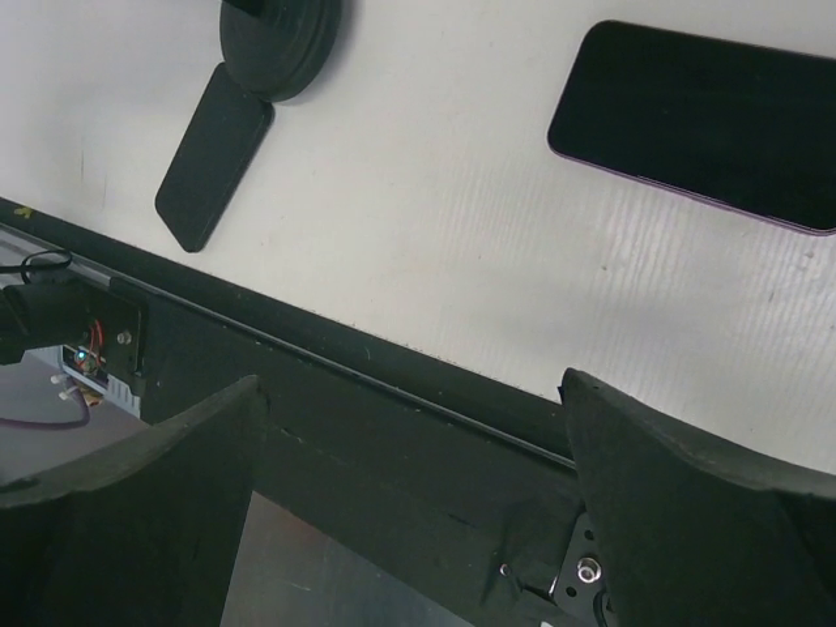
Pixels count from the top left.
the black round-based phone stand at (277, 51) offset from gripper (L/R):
Left 0.093 meters.
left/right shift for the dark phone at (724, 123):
Right 0.145 meters.
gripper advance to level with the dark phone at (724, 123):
0.142 meters.
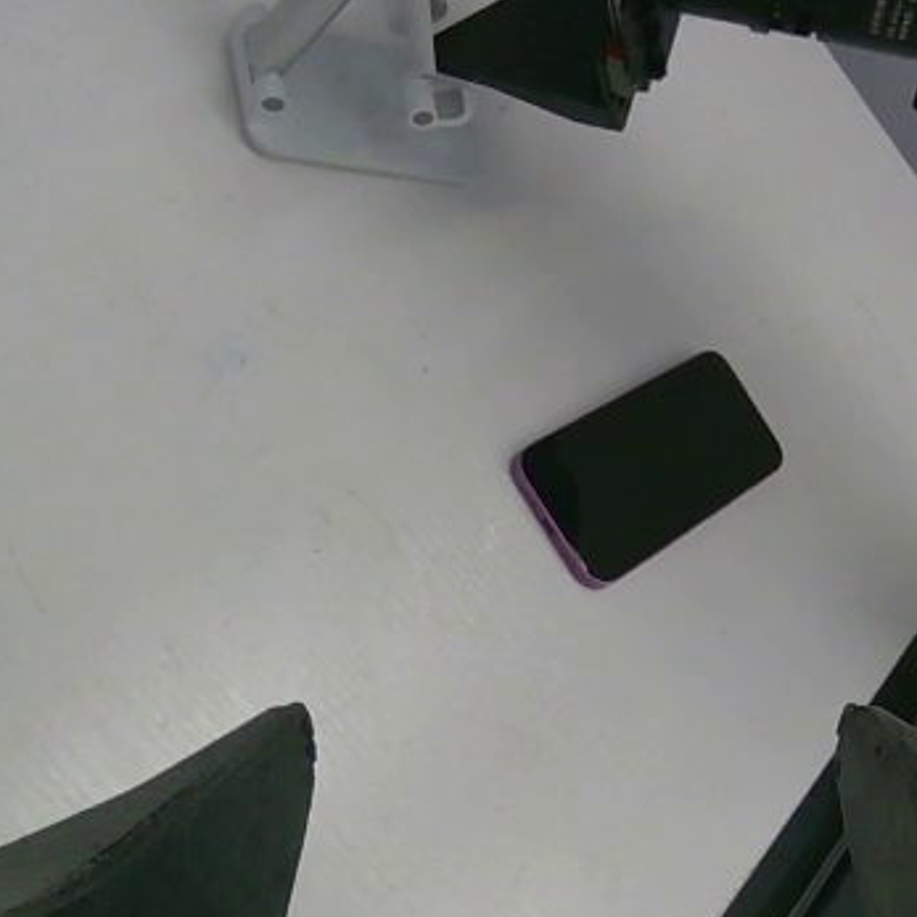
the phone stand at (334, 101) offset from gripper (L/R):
Left 0.108 meters.
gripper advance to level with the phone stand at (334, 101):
0.373 meters.
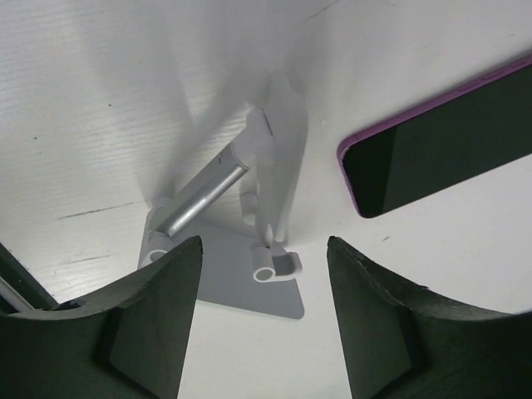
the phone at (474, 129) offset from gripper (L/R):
Right 0.129 meters.
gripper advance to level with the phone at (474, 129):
0.082 meters.
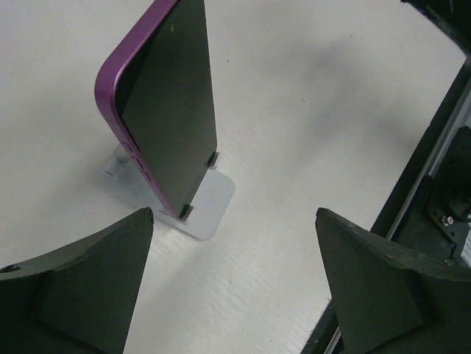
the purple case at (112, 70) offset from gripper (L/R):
Left 0.040 meters.
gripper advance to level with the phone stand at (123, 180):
0.077 meters.
